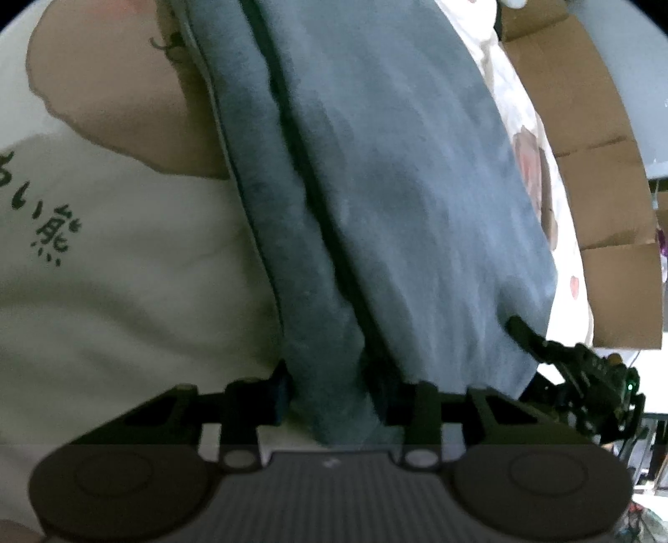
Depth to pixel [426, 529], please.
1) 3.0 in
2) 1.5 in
2) 1.5 in
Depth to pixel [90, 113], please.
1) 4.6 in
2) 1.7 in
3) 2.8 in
1) 4.6 in
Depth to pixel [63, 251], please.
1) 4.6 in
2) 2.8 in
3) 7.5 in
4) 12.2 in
1) 4.6 in
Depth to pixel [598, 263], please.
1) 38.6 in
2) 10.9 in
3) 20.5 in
3) 20.5 in
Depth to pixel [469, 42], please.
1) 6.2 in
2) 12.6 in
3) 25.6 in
2) 12.6 in
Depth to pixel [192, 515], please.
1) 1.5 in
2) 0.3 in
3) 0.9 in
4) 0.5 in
1) 1.5 in
